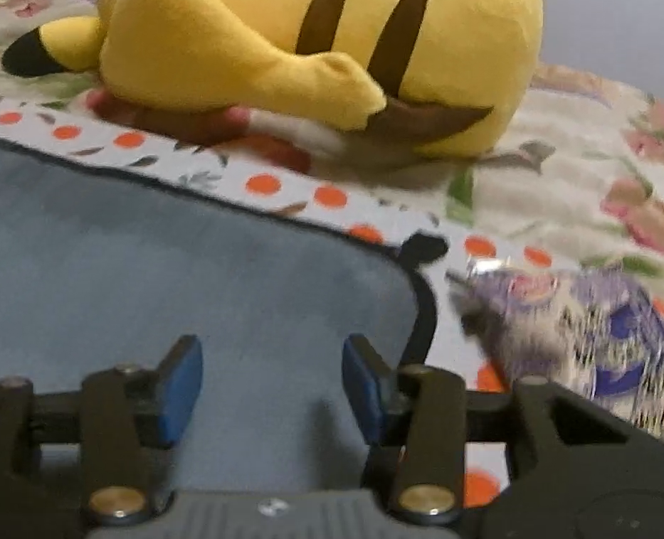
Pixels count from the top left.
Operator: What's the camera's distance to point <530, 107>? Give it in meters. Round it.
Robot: 0.55 m
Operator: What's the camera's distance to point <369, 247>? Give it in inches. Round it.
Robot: 11 in
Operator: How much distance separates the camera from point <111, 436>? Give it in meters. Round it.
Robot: 0.07 m
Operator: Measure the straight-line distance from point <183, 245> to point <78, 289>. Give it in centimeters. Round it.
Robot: 6 cm
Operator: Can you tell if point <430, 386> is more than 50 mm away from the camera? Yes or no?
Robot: Yes
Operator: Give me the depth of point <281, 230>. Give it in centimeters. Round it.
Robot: 27 cm
